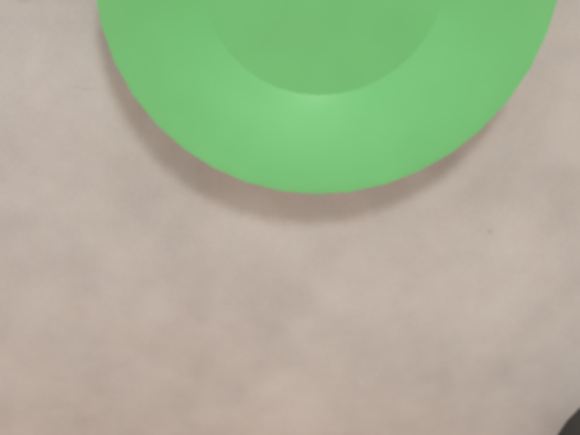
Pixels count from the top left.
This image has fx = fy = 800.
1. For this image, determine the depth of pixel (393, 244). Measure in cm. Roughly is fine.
32 centimetres
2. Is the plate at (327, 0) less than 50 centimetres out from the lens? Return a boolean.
true
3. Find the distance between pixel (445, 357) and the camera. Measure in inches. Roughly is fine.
14 inches
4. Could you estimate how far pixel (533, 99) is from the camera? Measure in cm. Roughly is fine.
29 centimetres
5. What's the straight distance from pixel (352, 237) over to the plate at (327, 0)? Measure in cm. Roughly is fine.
10 centimetres
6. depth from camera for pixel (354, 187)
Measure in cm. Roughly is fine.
28 centimetres
